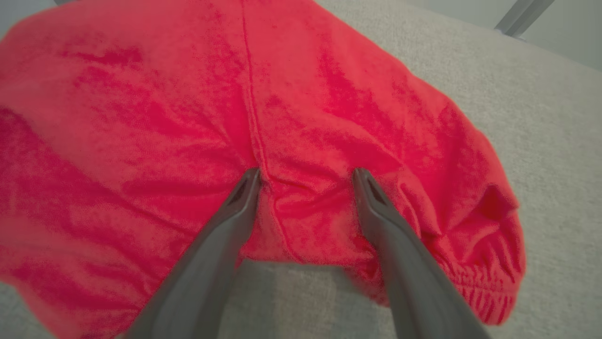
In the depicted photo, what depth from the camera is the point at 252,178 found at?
93 mm

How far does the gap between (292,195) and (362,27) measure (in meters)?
0.159

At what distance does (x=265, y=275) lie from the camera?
3.78 inches

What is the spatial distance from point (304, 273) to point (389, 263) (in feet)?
0.134

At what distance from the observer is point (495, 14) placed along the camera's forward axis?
0.455m

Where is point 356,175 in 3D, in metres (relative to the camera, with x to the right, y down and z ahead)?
(0.024, 0.005, 0.097)

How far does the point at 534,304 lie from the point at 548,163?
0.089 meters

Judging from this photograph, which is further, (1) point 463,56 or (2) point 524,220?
(1) point 463,56

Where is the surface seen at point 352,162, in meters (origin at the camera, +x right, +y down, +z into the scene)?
(0.023, 0.000, 0.103)

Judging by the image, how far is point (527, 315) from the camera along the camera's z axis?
0.320 ft

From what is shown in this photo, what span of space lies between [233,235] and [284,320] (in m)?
0.045

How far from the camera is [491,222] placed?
3.62 inches

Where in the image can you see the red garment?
(301, 117)

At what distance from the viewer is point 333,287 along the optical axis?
3.78 inches

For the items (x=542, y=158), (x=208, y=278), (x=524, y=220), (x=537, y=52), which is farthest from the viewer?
(x=537, y=52)

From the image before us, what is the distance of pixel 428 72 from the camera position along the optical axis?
162 mm

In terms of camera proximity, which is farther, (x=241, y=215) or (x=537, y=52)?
(x=537, y=52)

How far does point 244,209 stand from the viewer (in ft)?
0.263
